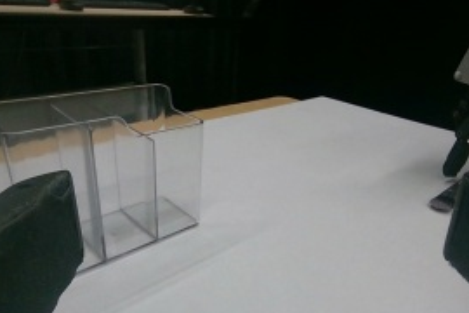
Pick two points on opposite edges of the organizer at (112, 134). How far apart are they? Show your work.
Actual size ≈ 11.6 cm
Opposite edges: (87, 92), (107, 259)
Size in pixels = √((107 − 87)² + (259 − 92)²) = 168 px
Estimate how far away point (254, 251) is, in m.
0.28
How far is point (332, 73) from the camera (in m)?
1.28
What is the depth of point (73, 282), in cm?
23.9
